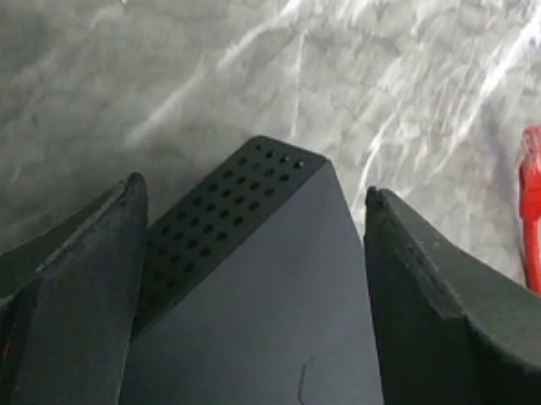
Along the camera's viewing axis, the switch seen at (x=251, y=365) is 163 mm out.
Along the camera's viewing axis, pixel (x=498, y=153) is 265 mm out.
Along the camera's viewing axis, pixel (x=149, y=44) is 152 mm out.
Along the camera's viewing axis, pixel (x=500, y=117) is 259 mm out.
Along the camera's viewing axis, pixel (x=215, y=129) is 171 mm out.
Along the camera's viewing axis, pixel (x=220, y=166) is 175 mm out.
